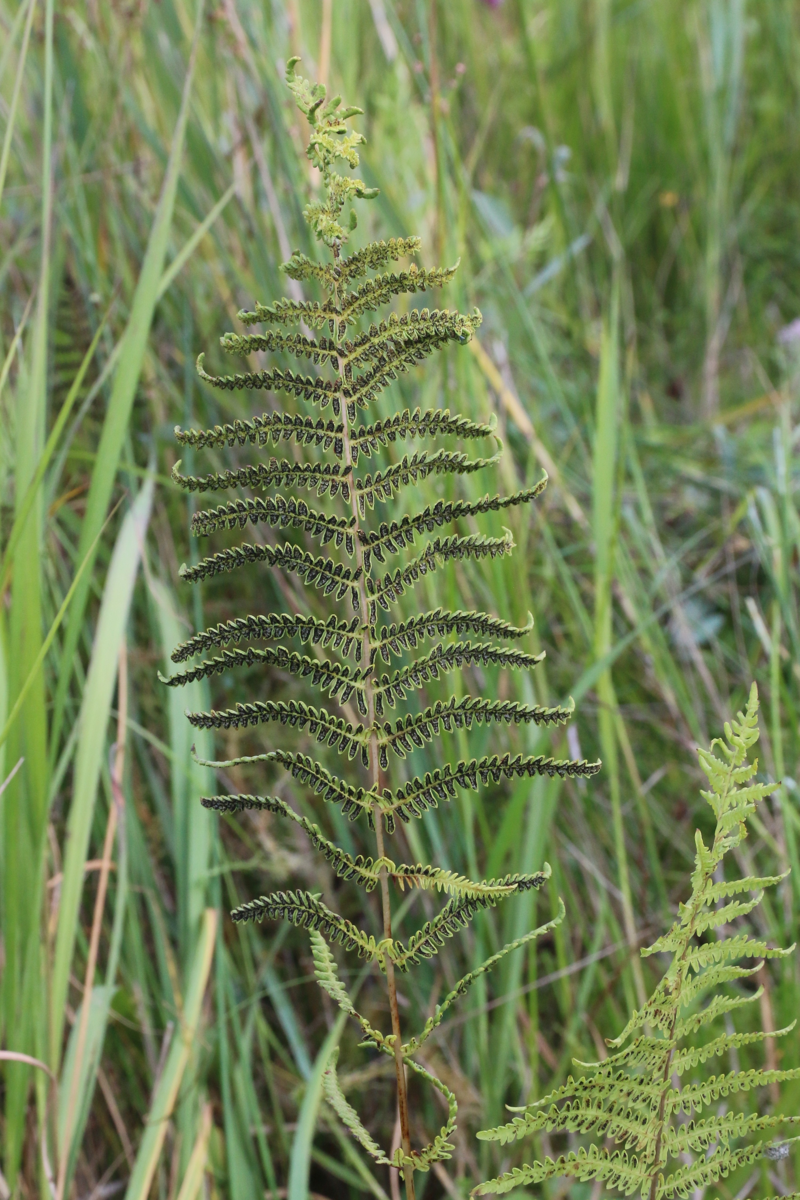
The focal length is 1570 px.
**Question:** The green grass blade seen at column 603, row 590 is how far from the camera? Reply in plain English.
**Answer:** Its depth is about 57.4 cm.

